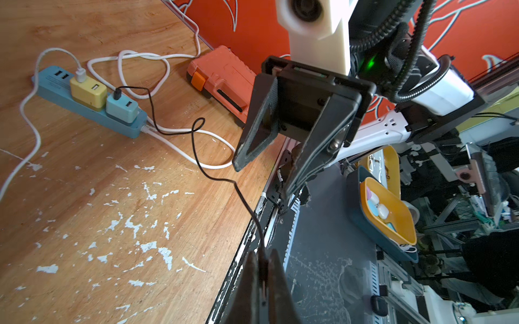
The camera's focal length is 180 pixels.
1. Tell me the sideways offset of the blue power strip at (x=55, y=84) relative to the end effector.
0.346 m left
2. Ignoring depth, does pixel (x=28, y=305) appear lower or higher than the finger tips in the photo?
lower
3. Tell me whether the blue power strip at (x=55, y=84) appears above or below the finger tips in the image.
above
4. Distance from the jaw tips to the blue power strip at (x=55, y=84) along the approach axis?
0.259 m
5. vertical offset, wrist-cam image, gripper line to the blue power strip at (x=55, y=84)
0.051 m up
